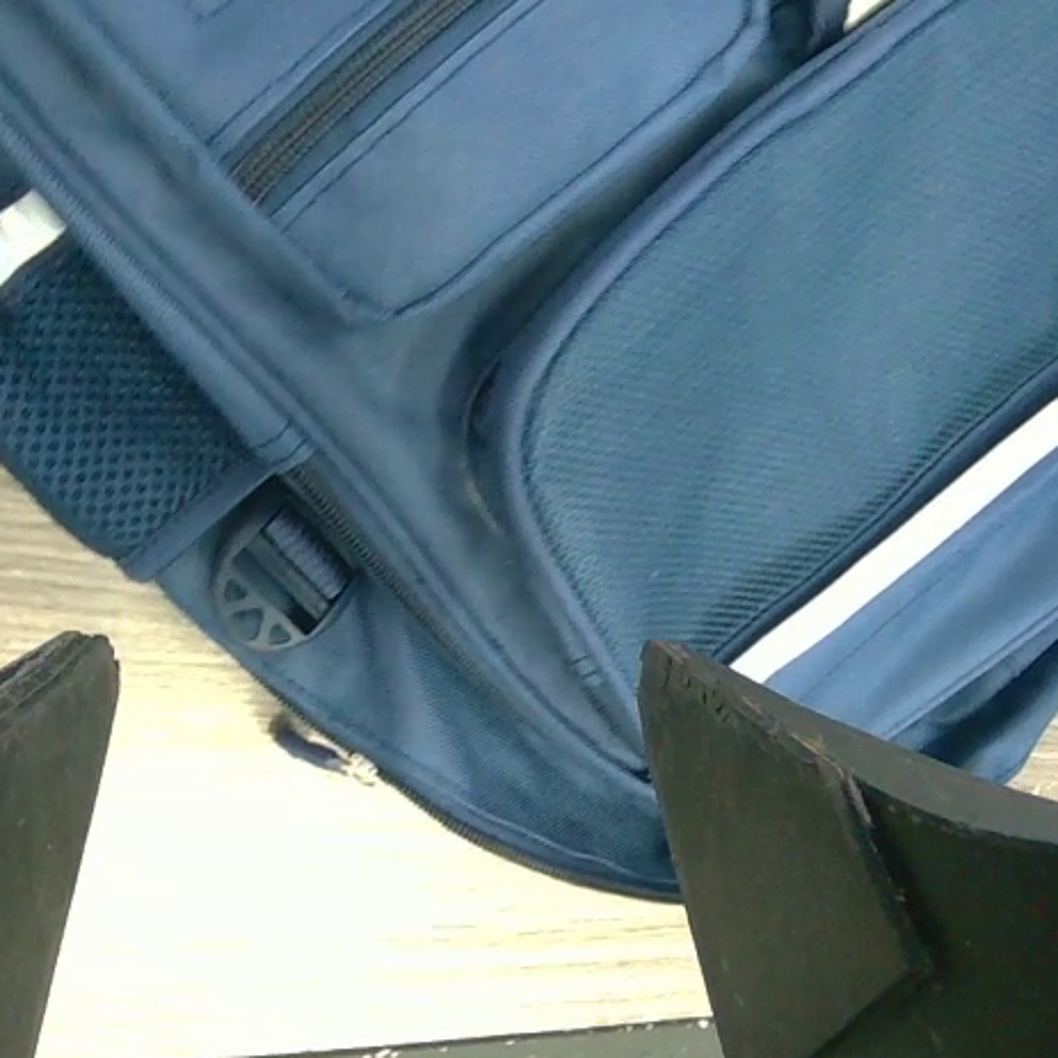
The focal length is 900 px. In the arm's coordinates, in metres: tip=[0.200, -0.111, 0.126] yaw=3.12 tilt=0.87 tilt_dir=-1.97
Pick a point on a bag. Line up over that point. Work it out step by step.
Bag: pixel (483, 343)
Where the gripper would land: (221, 587)
Gap right in the picture ≈ 0.036 m
Gap up in the picture ≈ 0.058 m
Picture right, in the arm's axes = (cos(yaw), sin(yaw)) = (cos(3.12), sin(3.12)) = (-1.000, 0.022)
Picture up, in the arm's axes = (-sin(yaw), cos(yaw)) = (-0.022, -1.000)
Move = gap right × picture right + gap up × picture up = 0.036 × (-1.000, 0.022) + 0.058 × (-0.022, -1.000) = (-0.037, -0.057) m
Target = tip + move = (0.200, -0.111) + (-0.037, -0.057) = (0.163, -0.168) m
Length of the move = √((-0.037)² + (-0.057)²) = 0.068 m
Already lined up (within 0.02 m)? 0.068 ≥ 0.02, so no
